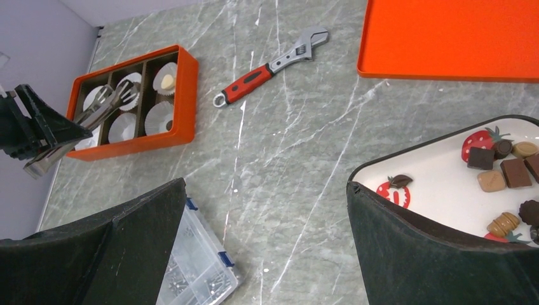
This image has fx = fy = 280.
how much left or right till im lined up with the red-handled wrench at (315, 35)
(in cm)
Right 8.0 cm
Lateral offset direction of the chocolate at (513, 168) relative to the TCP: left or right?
Right
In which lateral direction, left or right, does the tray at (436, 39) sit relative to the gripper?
Right
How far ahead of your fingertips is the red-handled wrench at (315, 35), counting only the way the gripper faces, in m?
Approximately 0.411 m
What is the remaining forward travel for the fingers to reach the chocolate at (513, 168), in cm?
Approximately 12.3 cm
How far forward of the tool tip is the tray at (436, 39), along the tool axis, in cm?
Approximately 33.8 cm
